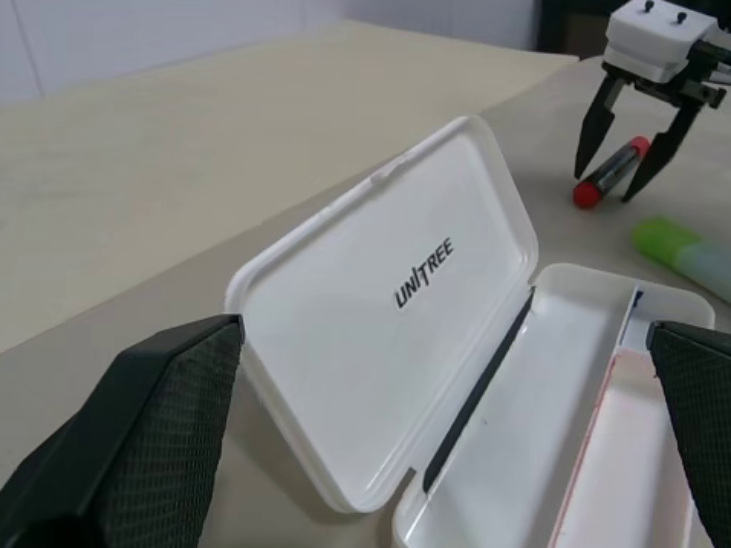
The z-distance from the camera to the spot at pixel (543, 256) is 33.0 cm.
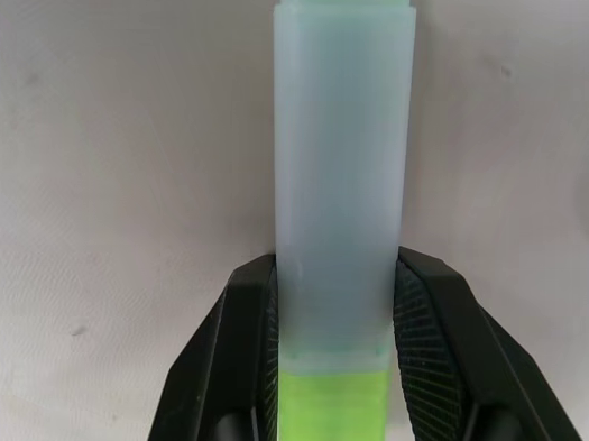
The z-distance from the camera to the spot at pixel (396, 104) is 7.4 cm.
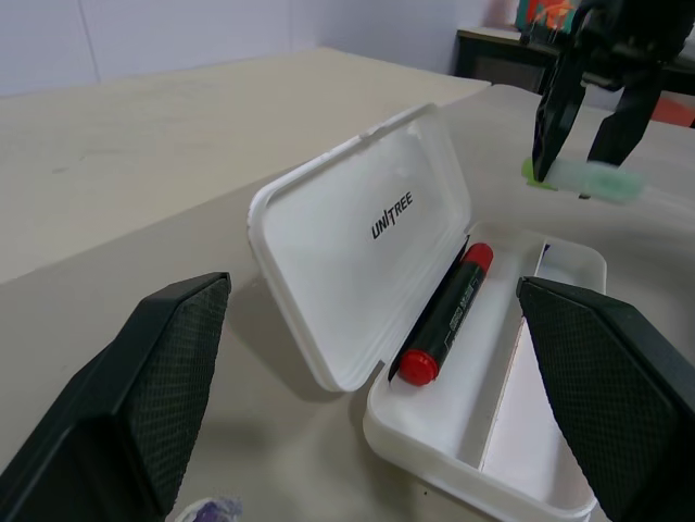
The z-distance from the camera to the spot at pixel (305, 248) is 16.0 cm.
